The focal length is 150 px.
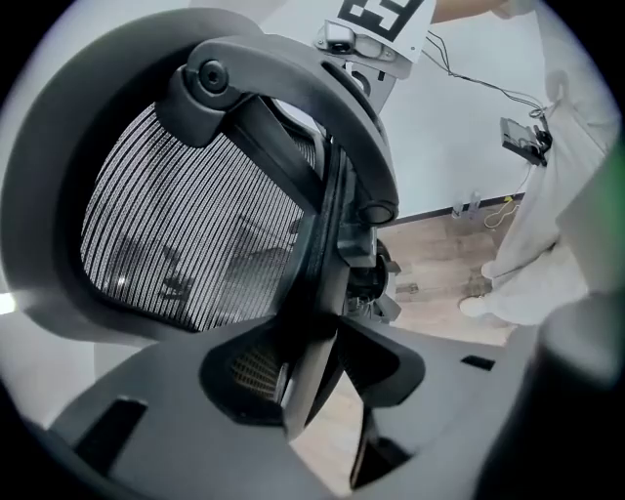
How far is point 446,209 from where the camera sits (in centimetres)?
74.3

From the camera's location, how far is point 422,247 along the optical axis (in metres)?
0.835

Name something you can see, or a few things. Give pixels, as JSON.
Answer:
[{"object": "mesh backrest", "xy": [186, 235]}]

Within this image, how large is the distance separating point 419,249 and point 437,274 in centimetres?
20.2

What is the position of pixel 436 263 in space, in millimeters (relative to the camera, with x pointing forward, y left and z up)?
(749, -748, -87)

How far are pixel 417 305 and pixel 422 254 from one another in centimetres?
32.2

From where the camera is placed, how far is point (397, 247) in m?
0.943

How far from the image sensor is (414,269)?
824 mm

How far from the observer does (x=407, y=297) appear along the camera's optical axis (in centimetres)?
78.8

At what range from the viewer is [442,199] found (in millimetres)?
713

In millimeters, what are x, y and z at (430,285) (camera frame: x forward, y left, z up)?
(728, -690, -218)

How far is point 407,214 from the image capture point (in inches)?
37.12

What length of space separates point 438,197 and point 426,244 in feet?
1.013

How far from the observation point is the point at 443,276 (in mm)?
694

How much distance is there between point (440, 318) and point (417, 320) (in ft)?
0.441
